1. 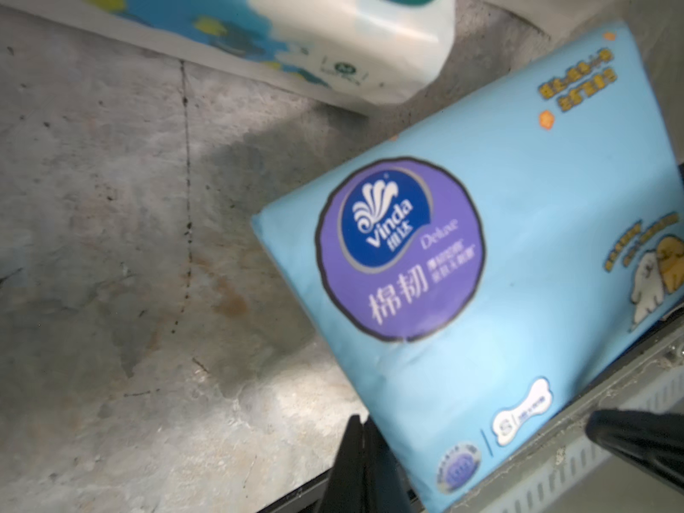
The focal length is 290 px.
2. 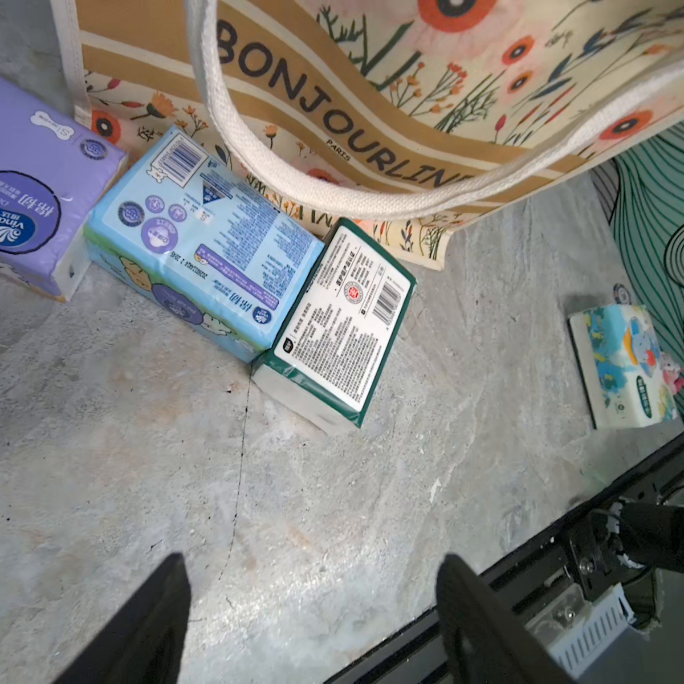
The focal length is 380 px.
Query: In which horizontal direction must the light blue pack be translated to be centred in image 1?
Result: Left.
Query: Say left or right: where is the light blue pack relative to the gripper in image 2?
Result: Left.
